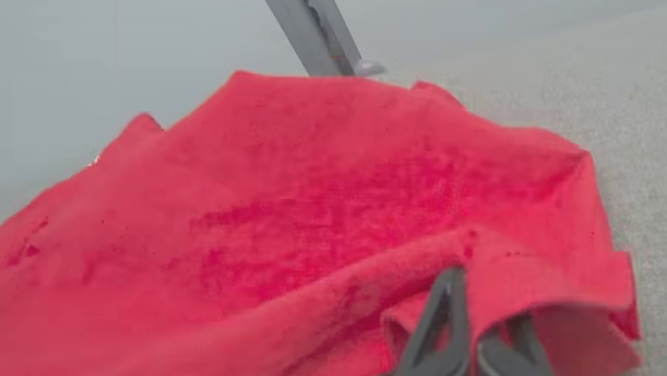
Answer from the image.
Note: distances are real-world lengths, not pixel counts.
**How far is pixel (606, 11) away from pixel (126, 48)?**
That's roughly 58.5 cm.

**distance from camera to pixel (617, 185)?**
Estimated at 20.2 cm.

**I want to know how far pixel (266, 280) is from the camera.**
Close to 22.6 cm.

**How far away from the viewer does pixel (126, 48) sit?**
About 76.2 cm.

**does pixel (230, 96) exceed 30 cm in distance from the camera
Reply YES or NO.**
NO

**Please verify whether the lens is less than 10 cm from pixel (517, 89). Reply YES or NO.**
NO

